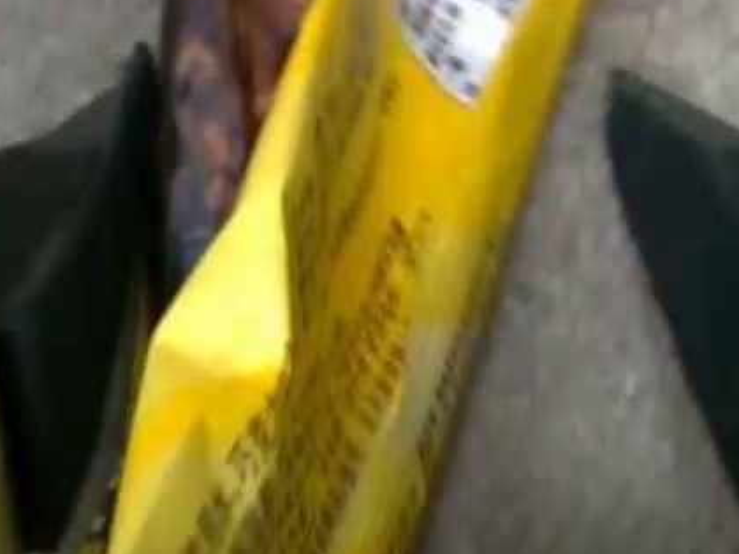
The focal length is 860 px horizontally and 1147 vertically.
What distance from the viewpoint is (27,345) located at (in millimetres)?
80

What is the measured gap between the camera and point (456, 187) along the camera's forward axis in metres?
0.114

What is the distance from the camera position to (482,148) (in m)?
0.115

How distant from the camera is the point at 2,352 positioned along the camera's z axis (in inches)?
3.14

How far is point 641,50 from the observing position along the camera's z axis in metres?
0.134

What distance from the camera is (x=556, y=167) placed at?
134 mm

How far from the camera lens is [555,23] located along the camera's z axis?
0.120m
